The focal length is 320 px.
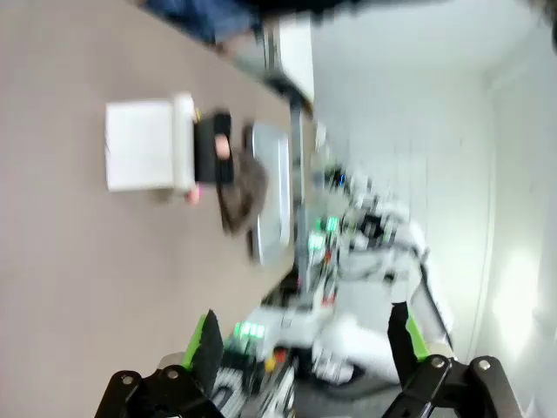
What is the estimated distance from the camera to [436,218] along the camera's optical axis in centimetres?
337.1

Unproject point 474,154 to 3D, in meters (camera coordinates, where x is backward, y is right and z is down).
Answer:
(-3.167, 2.305, -0.693)

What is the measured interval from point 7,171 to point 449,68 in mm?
3996

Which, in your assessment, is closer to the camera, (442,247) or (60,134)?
(60,134)

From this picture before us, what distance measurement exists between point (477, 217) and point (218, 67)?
11.831 ft

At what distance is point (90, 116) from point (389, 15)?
2.90m

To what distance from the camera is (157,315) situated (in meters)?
0.44

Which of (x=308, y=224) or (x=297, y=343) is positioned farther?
(x=308, y=224)

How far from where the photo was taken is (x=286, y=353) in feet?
3.94

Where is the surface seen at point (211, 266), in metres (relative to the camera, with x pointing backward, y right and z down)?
(-0.603, -0.129, 0.104)

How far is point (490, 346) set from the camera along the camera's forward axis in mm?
2772

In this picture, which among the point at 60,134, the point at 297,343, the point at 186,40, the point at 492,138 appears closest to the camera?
the point at 60,134

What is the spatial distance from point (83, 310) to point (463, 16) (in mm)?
3176

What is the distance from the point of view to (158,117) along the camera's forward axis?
14.11 inches

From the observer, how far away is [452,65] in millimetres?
2990

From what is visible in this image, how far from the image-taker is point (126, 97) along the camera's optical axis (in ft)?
1.22

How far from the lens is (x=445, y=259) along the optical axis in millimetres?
3372

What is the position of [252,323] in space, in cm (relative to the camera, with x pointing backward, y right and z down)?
(-102.5, -8.5, 37.1)

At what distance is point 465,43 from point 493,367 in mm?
3488

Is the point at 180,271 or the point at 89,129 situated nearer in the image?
the point at 89,129

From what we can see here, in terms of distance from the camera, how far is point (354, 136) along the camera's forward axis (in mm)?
3570

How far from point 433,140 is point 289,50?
2790 mm

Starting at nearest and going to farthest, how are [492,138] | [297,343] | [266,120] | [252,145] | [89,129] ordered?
[89,129] < [252,145] < [266,120] < [297,343] < [492,138]
